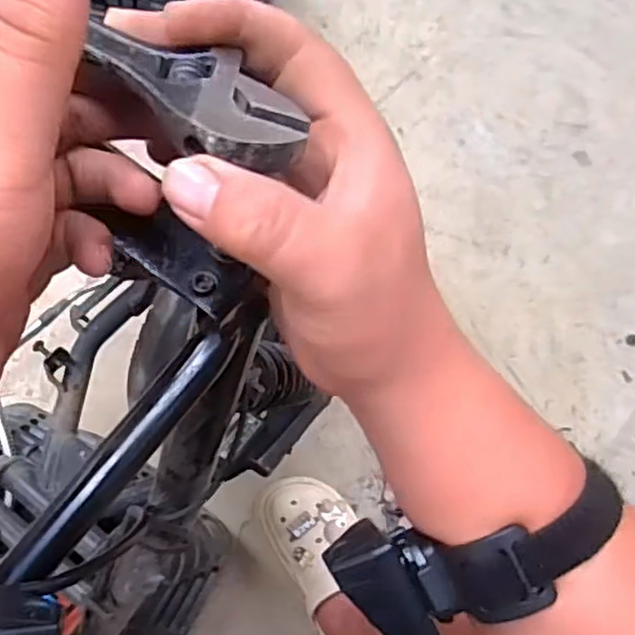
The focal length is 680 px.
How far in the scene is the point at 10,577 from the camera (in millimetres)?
233

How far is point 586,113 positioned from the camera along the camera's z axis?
3.894ft

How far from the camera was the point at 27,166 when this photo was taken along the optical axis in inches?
6.93

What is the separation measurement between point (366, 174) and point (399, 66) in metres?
1.00

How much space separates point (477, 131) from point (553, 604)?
0.98 m

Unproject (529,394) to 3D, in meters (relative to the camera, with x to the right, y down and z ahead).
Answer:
(0.286, 0.115, 0.957)

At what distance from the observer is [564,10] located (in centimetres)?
126.5

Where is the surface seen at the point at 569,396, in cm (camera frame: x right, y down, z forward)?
(33.9, 11.7, 95.8)

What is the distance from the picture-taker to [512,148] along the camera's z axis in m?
1.14

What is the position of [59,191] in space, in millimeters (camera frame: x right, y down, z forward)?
(-97, -45, 255)

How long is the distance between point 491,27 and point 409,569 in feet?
3.77

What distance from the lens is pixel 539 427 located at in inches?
10.75

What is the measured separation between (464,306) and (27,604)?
0.85 m

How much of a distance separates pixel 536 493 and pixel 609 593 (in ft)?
0.15

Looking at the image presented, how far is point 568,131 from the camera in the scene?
3.834 feet

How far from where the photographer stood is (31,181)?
0.18m

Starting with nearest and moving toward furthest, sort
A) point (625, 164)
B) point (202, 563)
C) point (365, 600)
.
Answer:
1. point (365, 600)
2. point (202, 563)
3. point (625, 164)

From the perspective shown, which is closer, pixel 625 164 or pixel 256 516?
pixel 256 516

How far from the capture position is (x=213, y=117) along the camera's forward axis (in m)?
0.21

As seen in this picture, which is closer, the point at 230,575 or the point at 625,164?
the point at 230,575

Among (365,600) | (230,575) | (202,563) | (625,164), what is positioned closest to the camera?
(365,600)

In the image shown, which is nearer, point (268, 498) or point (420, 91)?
point (268, 498)

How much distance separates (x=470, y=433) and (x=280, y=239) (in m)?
0.11
